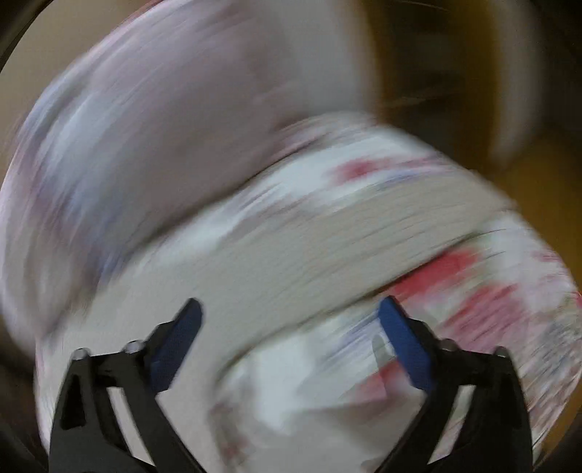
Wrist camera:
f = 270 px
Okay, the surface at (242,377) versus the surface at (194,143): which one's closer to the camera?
The surface at (242,377)
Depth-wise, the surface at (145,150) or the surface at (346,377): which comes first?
The surface at (346,377)
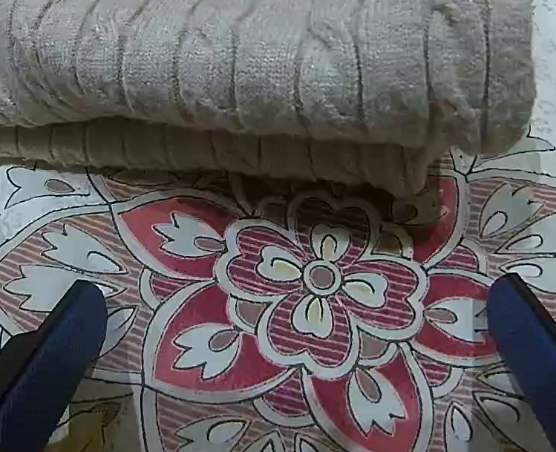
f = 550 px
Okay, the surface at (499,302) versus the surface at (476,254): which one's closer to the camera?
The surface at (499,302)
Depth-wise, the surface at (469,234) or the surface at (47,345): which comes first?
The surface at (47,345)
